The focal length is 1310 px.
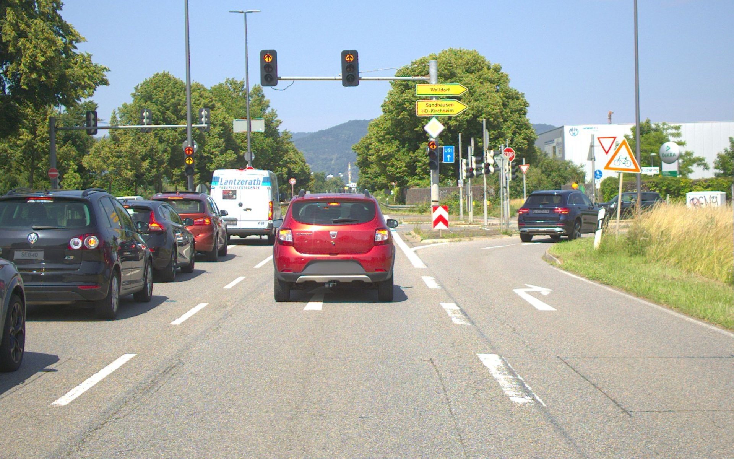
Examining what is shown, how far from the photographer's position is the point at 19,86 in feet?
245

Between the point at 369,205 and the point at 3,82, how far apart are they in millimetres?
51967

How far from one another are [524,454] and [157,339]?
6.97 metres

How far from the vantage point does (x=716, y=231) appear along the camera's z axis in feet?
86.8

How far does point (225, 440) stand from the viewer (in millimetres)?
8232

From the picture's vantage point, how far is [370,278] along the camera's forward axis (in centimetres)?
1804

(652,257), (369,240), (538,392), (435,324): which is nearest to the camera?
(538,392)

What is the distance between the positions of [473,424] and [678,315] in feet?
27.3

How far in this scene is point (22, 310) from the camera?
11050 millimetres

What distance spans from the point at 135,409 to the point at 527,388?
307 cm

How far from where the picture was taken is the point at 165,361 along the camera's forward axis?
1198 cm

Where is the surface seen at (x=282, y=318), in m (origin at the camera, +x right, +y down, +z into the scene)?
(-1.03, 1.17, 16.38)

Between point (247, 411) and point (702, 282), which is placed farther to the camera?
point (702, 282)

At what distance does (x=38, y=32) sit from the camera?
68.5m

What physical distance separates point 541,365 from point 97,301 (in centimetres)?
636

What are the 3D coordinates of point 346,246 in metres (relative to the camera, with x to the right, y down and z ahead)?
(-0.24, 0.30, 18.10)

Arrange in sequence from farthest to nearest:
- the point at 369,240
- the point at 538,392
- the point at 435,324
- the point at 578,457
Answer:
the point at 369,240 → the point at 435,324 → the point at 538,392 → the point at 578,457

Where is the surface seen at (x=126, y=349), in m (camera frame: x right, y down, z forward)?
(-2.33, 1.21, 12.80)

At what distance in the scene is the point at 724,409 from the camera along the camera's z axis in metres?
9.43

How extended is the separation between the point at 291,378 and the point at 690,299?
8767mm

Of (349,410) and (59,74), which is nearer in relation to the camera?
(349,410)

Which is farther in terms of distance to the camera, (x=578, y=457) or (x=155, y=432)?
(x=155, y=432)

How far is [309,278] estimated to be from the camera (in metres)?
18.1
